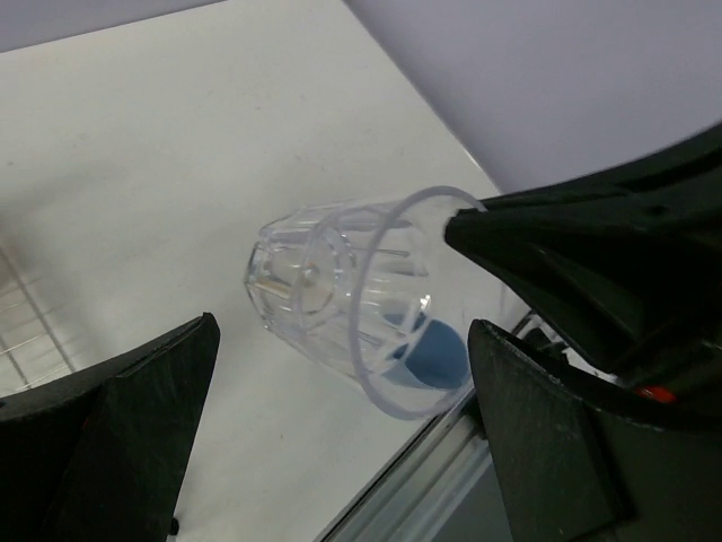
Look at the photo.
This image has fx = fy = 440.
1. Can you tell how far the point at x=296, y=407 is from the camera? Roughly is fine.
about 21 inches
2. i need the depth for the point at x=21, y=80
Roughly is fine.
about 22 inches
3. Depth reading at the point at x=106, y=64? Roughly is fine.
about 24 inches
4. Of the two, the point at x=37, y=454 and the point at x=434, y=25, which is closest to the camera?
the point at x=37, y=454
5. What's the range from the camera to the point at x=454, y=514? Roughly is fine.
about 22 inches
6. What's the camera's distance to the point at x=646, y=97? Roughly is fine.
about 23 inches
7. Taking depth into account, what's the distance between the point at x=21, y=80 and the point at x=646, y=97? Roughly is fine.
about 32 inches
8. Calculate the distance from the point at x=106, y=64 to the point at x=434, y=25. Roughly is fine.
about 21 inches
